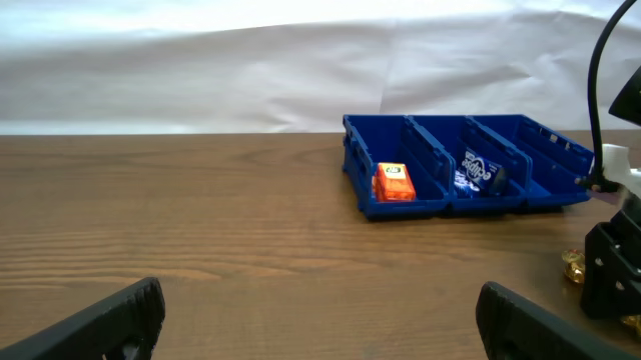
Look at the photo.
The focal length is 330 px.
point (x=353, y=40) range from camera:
20.7 inches
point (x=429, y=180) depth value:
16.1 inches
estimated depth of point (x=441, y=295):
12.4 inches
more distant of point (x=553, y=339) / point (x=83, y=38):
point (x=83, y=38)
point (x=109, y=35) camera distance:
19.6 inches
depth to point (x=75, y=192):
17.0 inches
